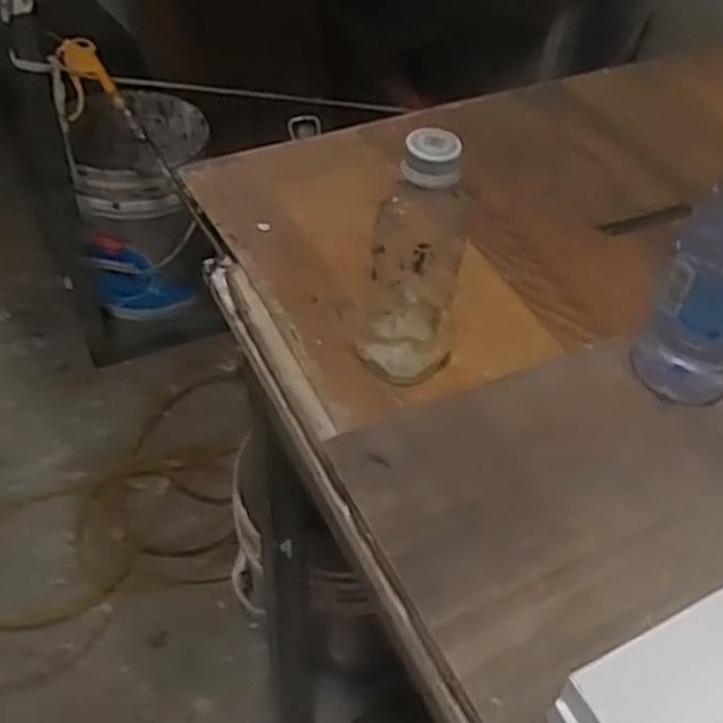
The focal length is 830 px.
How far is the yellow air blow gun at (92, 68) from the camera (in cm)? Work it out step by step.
Edges: (82, 37), (140, 140)
True size ≈ 17.1 cm
Size in pixels = √((140 - 82)² + (140 - 37)²) = 118 px
Distance = focal length × true size / size in pixels = 830 × 17.1 / 118 = 120.3 cm
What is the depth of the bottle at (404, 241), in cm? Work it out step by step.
Edges: (431, 127), (396, 383)
True size ≈ 15.3 cm
Size in pixels = √((431 - 396)² + (383 - 127)²) = 258 px
Distance = focal length × true size / size in pixels = 830 × 15.3 / 258 = 49.2 cm
